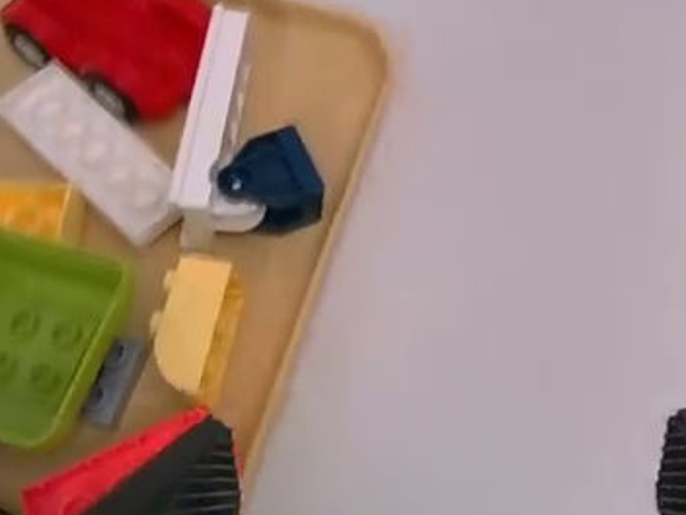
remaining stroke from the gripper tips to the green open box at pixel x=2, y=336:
14.6 cm
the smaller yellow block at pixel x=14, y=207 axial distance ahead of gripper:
19.0 cm
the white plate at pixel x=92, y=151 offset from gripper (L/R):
14.9 cm to the left
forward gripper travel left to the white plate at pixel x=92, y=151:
22.1 cm
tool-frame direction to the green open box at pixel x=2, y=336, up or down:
down
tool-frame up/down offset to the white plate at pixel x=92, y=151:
5.6 cm down
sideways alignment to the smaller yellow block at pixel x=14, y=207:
16.9 cm to the left
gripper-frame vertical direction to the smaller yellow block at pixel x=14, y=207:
down
